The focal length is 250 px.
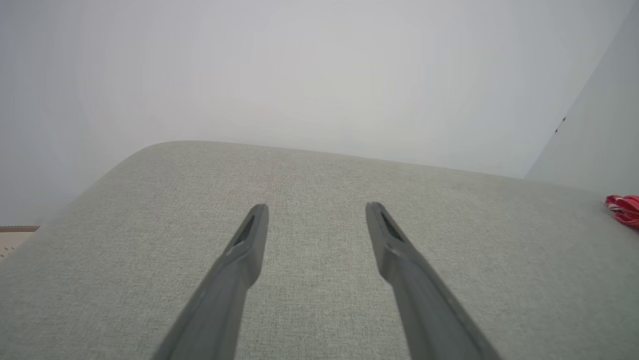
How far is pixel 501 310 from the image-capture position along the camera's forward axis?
8.84 inches

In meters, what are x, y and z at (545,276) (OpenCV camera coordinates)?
(0.259, 0.120, 0.259)

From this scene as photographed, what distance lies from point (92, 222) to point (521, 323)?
1.468 ft

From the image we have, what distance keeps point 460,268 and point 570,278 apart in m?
0.136

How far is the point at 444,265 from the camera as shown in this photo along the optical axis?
10.36 inches

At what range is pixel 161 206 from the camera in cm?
29.1

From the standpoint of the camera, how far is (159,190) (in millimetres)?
314

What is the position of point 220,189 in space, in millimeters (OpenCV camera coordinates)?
(-128, 26, 328)

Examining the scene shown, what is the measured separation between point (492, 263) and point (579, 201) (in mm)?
319

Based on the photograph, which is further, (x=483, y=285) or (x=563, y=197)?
(x=563, y=197)

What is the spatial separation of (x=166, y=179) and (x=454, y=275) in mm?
377

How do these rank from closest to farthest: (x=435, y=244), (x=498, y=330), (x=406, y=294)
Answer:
(x=406, y=294) < (x=498, y=330) < (x=435, y=244)

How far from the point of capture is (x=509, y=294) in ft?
0.782

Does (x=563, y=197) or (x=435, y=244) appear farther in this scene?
(x=563, y=197)

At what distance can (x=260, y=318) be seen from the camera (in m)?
0.199

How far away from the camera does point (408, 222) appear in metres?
0.315

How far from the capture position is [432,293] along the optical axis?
0.225ft

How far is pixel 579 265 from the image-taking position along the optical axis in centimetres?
27.6

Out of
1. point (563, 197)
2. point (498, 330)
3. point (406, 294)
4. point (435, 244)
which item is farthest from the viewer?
point (563, 197)

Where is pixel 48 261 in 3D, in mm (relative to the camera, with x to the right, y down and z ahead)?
(-249, 86, 213)

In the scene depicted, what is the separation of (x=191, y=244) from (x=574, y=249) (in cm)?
47.3

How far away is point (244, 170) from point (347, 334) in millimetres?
259
